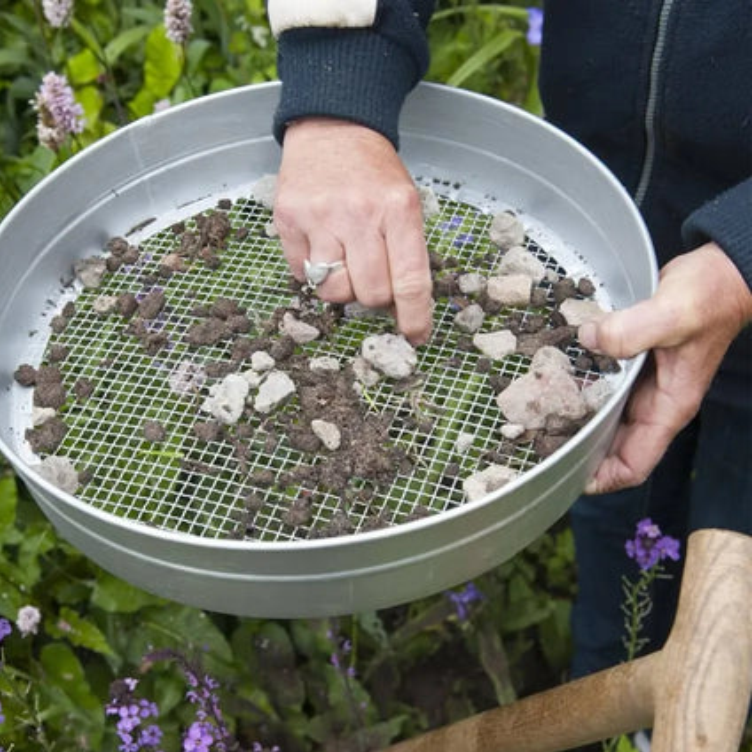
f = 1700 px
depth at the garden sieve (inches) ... 35
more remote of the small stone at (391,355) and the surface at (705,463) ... surface at (705,463)
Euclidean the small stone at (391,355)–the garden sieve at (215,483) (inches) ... 5
